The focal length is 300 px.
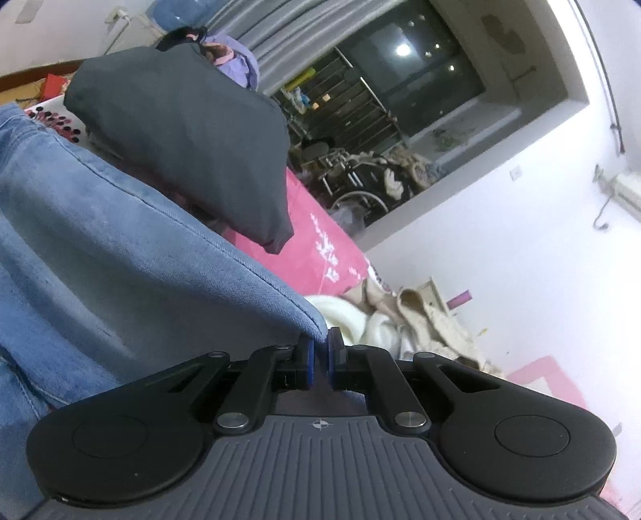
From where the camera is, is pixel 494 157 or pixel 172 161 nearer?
pixel 172 161

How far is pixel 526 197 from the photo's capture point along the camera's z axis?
5.496ft

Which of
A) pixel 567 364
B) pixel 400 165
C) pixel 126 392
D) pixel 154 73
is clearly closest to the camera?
pixel 126 392

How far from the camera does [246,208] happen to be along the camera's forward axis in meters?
0.31

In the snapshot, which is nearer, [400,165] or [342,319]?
[342,319]

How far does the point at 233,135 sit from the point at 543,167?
6.928 ft

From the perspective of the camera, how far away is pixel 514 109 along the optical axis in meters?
2.20

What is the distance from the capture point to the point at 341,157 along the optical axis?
86.45 inches

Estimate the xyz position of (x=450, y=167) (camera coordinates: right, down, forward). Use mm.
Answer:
(1093, -832, 2304)

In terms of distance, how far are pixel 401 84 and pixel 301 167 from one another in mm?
1661

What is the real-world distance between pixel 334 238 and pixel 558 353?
1585 mm

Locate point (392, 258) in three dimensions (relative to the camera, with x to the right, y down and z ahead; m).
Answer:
(0.464, -0.042, 1.943)

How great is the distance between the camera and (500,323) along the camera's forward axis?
1.73 m

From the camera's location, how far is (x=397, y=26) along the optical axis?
237.7 centimetres

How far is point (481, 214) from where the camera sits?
69.31 inches

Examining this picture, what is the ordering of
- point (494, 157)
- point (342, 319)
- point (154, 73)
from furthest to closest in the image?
point (494, 157) → point (342, 319) → point (154, 73)

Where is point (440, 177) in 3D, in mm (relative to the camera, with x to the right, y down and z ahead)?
(865, -639, 2018)

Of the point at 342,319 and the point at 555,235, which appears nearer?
the point at 342,319

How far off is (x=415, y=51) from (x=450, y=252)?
7.759 feet

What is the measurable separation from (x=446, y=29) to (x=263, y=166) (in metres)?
3.53

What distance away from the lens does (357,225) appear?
7.163ft

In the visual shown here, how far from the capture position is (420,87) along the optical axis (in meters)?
2.82

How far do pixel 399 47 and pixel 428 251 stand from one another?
2353mm
